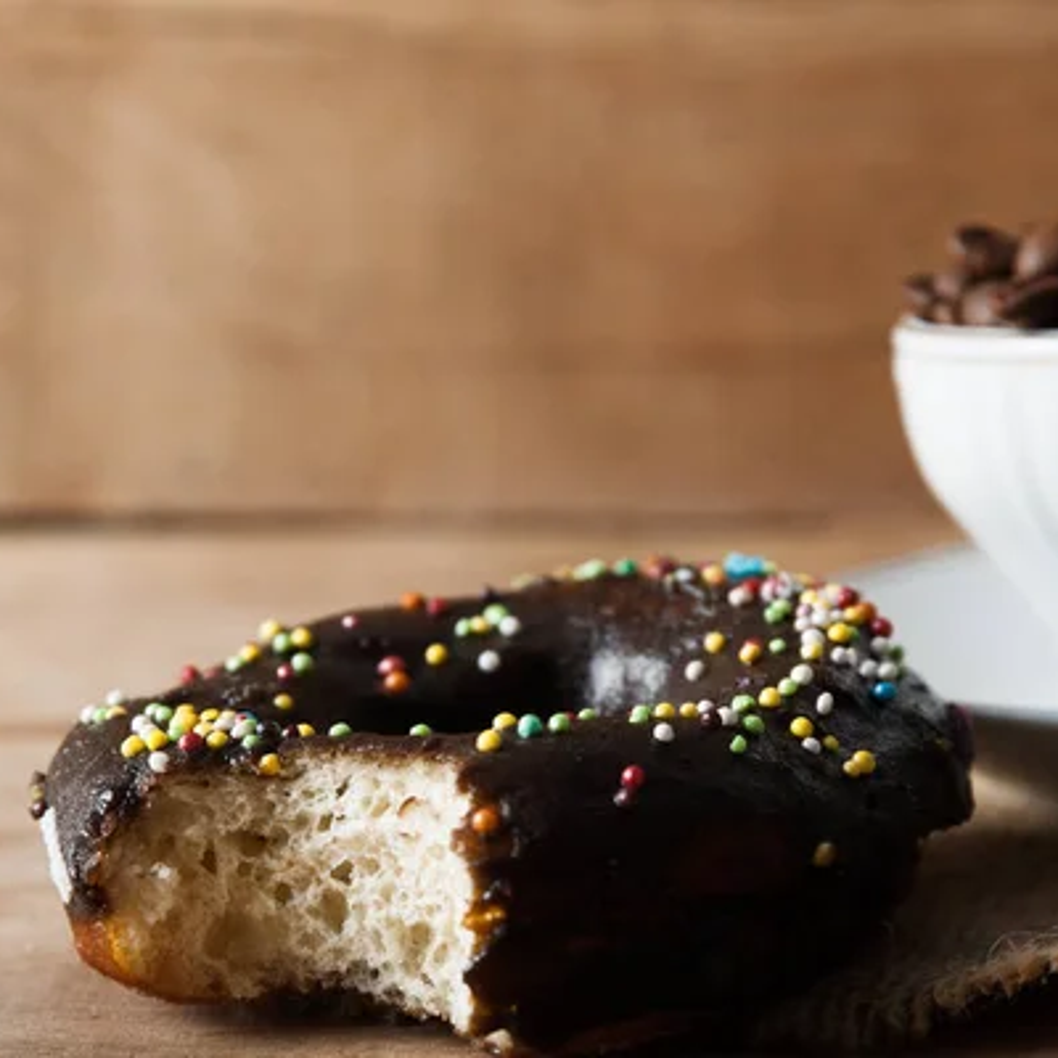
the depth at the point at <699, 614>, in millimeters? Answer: 344 mm.
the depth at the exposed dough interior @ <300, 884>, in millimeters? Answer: 304 mm.
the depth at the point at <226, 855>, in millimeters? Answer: 304 mm.
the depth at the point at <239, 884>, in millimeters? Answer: 304 mm.
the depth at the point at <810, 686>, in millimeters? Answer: 315 mm.
